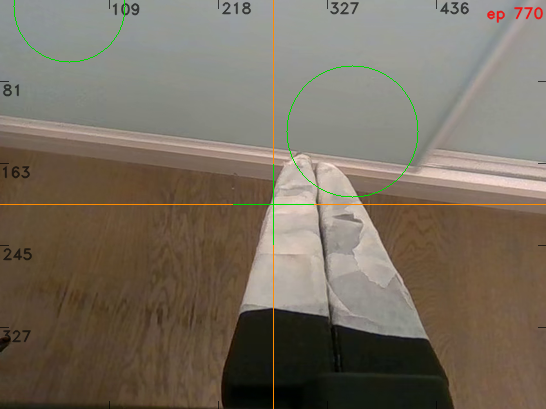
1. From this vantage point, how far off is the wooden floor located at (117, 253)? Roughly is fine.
about 28 in
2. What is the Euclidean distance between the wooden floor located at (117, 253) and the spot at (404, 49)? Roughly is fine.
about 22 in
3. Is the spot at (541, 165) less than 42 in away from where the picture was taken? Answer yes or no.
yes
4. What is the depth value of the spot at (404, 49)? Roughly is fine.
about 19 in
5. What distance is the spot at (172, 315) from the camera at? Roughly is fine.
about 27 in
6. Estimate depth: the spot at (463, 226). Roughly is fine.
about 30 in
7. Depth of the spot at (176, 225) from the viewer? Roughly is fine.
about 29 in
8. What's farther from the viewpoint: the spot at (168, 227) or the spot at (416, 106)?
the spot at (168, 227)
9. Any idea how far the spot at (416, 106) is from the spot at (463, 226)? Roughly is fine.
about 12 in
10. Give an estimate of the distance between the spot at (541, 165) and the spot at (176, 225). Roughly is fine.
about 24 in
